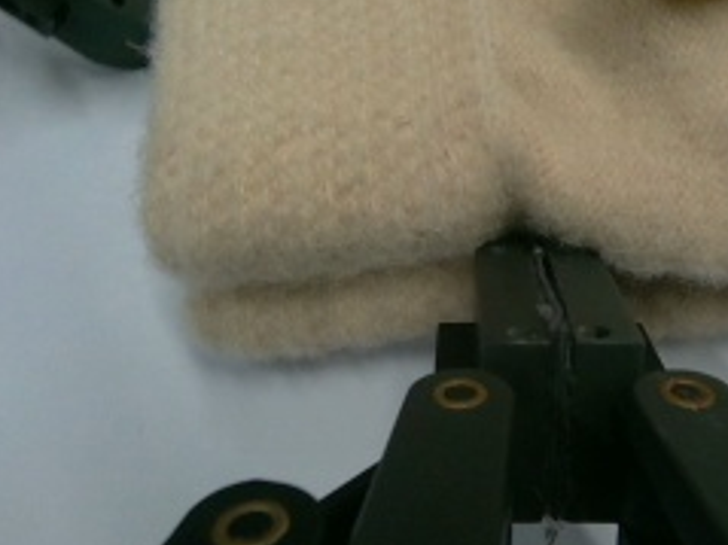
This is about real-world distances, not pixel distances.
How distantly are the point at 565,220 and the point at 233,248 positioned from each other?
5.0 cm

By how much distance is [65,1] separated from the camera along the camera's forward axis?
141 millimetres

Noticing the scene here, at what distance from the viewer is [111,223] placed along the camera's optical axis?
0.143 metres

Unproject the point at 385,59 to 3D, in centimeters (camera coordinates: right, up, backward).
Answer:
(0.4, 3.4, -10.7)

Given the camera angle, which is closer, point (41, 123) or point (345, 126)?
point (345, 126)

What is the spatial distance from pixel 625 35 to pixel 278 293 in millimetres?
70

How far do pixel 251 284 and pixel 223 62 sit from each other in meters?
0.036

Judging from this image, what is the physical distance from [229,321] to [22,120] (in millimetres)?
79

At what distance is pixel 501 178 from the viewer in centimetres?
8.8

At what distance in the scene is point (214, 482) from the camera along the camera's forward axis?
11.5 centimetres

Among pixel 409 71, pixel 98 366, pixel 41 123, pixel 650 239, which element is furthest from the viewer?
pixel 41 123

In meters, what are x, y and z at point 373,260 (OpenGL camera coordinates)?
(0.002, 0.002, -0.094)

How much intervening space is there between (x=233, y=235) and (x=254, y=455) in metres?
0.038

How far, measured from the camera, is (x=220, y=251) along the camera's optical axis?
0.342 feet

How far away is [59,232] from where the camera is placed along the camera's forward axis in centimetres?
14.5

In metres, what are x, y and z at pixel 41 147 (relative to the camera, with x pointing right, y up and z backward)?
(-0.069, 0.028, -0.157)

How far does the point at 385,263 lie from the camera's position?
0.095 metres

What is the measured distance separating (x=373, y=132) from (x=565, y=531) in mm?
63

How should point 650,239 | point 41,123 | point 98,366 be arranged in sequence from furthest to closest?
point 41,123, point 98,366, point 650,239

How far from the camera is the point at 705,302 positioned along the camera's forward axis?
9.2 centimetres

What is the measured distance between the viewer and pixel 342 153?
0.101 metres

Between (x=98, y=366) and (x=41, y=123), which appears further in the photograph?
(x=41, y=123)

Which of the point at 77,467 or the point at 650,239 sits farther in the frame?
the point at 77,467
